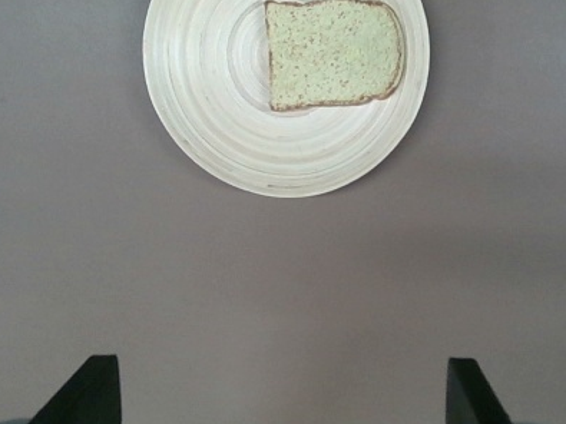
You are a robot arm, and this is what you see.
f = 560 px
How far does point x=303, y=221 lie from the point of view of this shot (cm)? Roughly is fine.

Approximately 65 cm

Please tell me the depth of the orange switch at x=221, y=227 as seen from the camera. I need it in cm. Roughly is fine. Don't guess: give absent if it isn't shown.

absent

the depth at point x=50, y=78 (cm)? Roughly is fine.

Approximately 64 cm

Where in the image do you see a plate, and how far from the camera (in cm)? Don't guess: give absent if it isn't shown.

x=215, y=105, 62 cm

